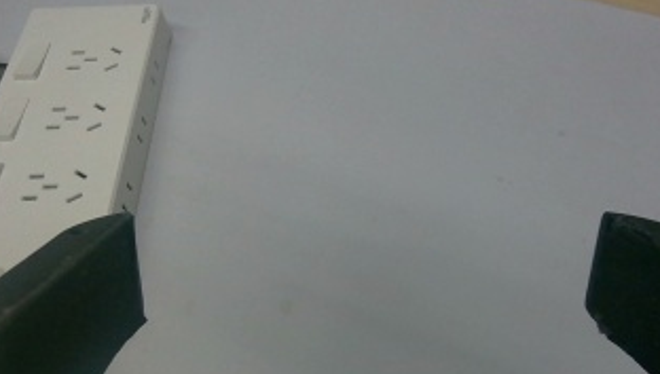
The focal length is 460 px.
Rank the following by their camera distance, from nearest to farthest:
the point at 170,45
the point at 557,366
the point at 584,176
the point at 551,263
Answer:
the point at 557,366
the point at 551,263
the point at 584,176
the point at 170,45

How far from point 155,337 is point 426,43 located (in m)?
0.24

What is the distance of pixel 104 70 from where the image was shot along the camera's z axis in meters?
0.27

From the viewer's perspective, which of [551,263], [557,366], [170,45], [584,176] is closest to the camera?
[557,366]

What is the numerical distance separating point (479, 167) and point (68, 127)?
22.8 cm

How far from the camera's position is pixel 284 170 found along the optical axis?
0.26 m

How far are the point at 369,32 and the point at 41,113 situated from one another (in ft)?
0.68

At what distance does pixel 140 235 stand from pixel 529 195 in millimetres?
211

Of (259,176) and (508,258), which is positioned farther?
(259,176)

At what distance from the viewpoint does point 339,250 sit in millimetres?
238

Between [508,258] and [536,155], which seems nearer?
[508,258]

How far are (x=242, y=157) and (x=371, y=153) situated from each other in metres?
0.07

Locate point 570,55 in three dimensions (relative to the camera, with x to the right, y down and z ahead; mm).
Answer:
(156, -85, 303)

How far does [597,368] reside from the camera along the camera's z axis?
209 mm

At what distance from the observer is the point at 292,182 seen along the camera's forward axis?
0.26 m

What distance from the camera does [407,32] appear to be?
315 millimetres

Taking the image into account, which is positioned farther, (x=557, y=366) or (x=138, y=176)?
(x=138, y=176)

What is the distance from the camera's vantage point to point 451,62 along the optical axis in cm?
30.1

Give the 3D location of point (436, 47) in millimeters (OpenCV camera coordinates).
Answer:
(70, -92, 308)

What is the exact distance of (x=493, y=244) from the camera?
23.9 centimetres

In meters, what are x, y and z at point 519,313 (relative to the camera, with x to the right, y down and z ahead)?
(0.091, 0.061, 0.221)

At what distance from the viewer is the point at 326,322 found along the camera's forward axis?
0.22m

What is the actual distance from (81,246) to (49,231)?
0.567 ft
